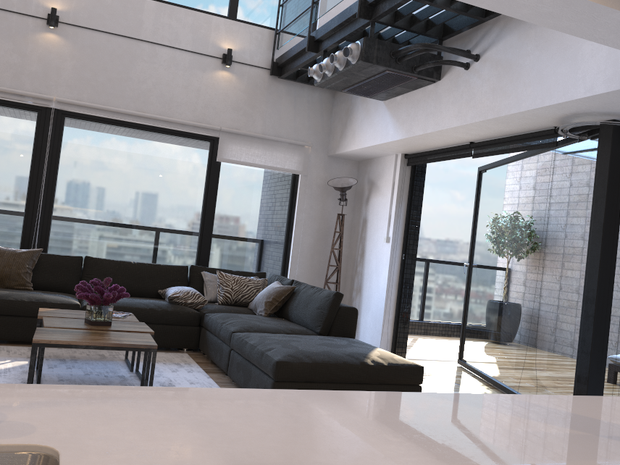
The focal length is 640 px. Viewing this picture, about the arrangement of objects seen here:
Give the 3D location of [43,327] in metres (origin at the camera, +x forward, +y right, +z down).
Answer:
(3.84, -1.57, 0.56)

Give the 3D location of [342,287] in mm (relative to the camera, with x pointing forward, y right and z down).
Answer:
(7347, 378, 625)

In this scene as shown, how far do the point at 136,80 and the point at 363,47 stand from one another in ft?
8.69

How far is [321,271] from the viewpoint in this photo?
23.8 feet

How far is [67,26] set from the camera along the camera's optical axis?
6.23 metres

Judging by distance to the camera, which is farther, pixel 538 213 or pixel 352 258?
pixel 352 258

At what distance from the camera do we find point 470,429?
118cm

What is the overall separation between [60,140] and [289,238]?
8.34 ft

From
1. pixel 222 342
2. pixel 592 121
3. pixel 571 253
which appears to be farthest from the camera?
pixel 222 342

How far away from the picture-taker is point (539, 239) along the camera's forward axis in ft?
16.6

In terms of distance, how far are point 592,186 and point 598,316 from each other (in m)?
0.89

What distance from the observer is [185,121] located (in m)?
6.61

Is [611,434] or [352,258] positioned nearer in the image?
[611,434]

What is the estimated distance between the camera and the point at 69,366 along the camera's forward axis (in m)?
4.44

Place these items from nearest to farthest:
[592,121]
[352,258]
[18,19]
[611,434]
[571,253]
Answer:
[611,434], [592,121], [571,253], [18,19], [352,258]

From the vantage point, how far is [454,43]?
5.04m

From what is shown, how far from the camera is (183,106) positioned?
21.8 feet

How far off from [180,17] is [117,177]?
177 cm

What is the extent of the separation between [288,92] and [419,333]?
12.7 feet

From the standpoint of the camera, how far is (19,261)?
18.1ft

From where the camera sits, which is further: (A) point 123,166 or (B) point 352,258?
(B) point 352,258

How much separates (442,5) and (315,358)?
2601mm

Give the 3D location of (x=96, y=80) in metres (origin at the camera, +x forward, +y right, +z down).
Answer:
(6.33, -2.09, -1.49)
